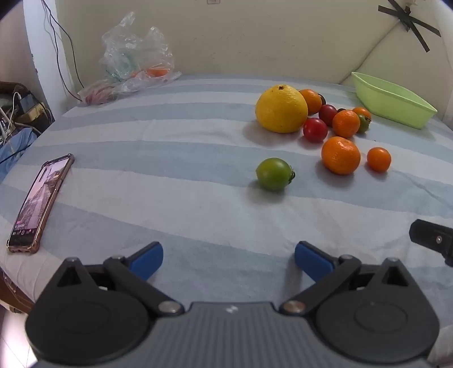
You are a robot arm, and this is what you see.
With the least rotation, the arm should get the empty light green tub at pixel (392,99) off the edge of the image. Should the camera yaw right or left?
Left.
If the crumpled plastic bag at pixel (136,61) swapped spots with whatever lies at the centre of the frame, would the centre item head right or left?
Left.
